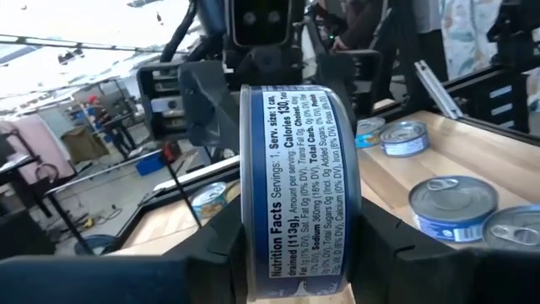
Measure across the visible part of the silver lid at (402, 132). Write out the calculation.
Physical span ≈ 7.8 cm
Edge pixels: (382, 132), (425, 132)
Span in the image = 425 − 382 = 43 px
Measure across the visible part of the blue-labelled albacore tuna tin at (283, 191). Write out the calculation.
Physical span ≈ 3.4 cm
Edge pixels: (241, 193), (360, 188)
Span in the image = √((360 − 241)² + (193 − 188)²) = 119 px
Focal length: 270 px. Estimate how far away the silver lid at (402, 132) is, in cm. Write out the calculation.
Depth = focal length × physical span / span in the image = 270 × 7.8 / 43 = 49.0 cm
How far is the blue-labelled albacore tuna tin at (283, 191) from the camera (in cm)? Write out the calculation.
Depth = focal length × physical span / span in the image = 270 × 3.4 / 119 = 7.7 cm
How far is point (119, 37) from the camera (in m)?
4.049
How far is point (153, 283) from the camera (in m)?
0.035
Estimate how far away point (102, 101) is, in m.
4.203
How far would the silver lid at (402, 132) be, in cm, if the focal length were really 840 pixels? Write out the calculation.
Depth = focal length × physical span / span in the image = 840 × 7.8 / 43 = 152.4 cm
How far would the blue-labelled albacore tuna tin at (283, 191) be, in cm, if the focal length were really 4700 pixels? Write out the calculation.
Depth = focal length × physical span / span in the image = 4700 × 3.4 / 119 = 134.3 cm
